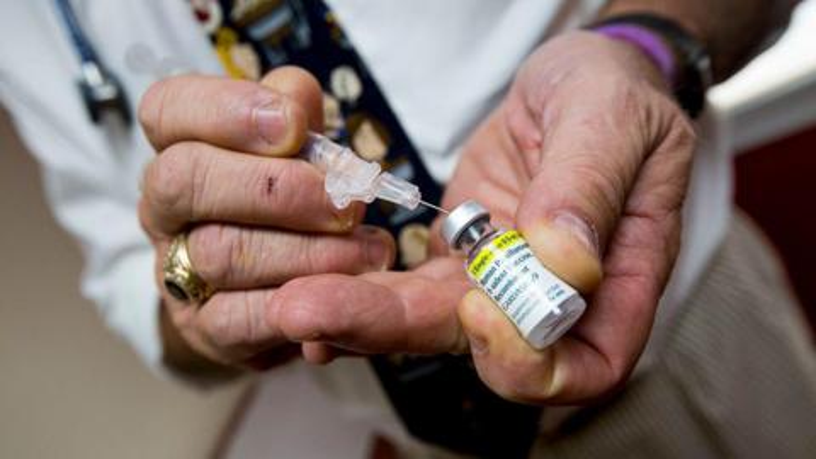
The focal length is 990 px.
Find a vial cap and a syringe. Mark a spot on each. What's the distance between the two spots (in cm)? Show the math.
Vial cap: at (461, 220), depth ≈ 23.7 cm
Syringe: at (357, 177), depth ≈ 25.1 cm
Gap in the image plane ≈ 2.8 cm
Depth gap = 25.1 − 23.7 = 1.4 cm
Total distance = √(gap in the image plane² + depth gap²) = √(2.8² + 1.4²) = 3.1 cm
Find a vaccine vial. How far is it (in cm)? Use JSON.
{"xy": [512, 276], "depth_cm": 22.2}
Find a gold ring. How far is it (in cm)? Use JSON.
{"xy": [184, 274], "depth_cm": 27.5}
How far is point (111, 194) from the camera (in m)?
0.369
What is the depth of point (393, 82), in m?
0.330
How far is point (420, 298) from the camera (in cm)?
24.4
